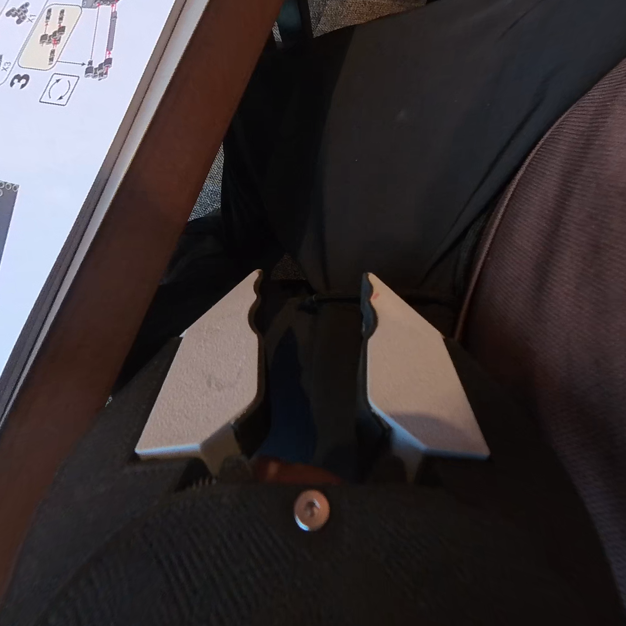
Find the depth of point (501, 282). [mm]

126

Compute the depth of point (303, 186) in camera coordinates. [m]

0.200

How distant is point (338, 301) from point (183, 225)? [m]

0.100

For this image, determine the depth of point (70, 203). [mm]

86

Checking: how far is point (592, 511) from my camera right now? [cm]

8.7

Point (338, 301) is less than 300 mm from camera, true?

yes

